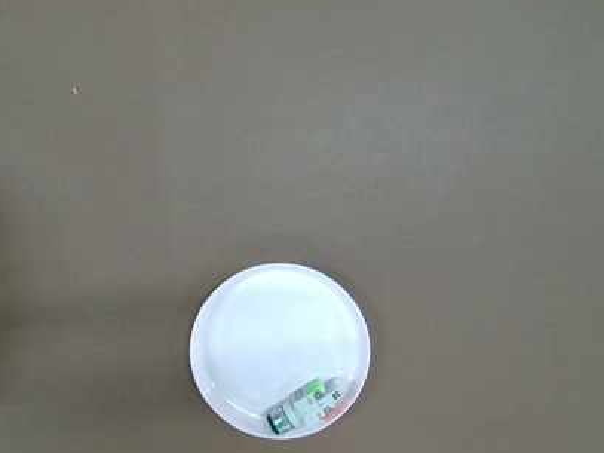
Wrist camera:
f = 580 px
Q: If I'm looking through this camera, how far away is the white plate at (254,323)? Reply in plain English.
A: The depth is 592 millimeters.
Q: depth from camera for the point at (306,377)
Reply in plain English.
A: About 594 millimeters from the camera.
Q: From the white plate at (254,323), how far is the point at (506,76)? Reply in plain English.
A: It's about 355 millimeters.
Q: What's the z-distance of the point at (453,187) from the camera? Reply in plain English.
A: Somewhere near 593 millimeters.
